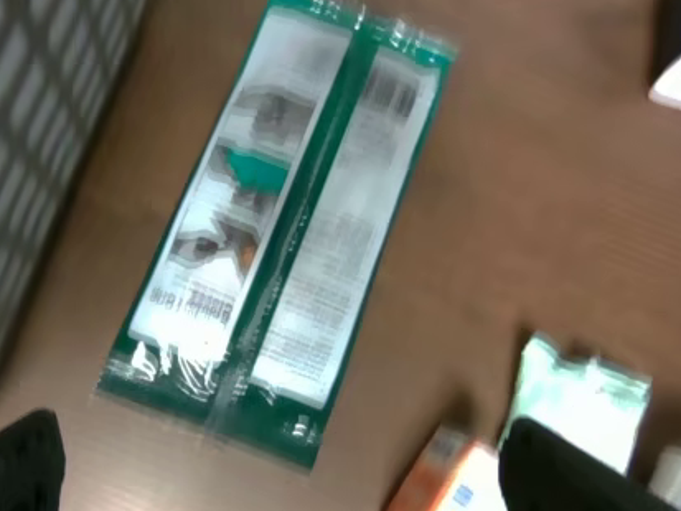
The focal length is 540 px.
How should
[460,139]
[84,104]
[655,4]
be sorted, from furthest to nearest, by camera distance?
[655,4]
[460,139]
[84,104]

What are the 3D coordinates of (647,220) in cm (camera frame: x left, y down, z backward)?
(-22.0, -2.6, -40.8)

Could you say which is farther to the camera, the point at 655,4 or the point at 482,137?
the point at 655,4

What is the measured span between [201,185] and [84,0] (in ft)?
0.436

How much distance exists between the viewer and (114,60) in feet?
0.977

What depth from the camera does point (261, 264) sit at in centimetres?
33.6

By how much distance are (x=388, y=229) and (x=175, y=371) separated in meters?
0.164

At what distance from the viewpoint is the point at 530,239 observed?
38.8cm

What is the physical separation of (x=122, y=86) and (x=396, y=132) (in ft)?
0.623

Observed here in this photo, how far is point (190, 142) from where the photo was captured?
1.166ft

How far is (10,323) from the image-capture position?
11.31 inches

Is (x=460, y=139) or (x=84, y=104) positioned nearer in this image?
(x=84, y=104)

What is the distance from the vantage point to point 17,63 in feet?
0.615

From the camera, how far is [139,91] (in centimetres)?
35.5

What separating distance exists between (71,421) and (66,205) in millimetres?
137

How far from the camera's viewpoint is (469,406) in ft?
1.178

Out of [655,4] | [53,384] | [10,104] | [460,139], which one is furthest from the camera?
[655,4]

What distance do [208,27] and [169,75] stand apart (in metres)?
0.046

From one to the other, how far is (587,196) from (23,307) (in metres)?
0.392

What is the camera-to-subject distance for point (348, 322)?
34.1 cm

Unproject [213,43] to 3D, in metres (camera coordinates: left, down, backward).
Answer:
(0.090, -0.150, -0.371)

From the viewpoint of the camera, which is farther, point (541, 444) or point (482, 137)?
point (482, 137)

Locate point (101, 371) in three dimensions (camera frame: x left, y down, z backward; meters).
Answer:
(0.148, 0.072, -0.318)
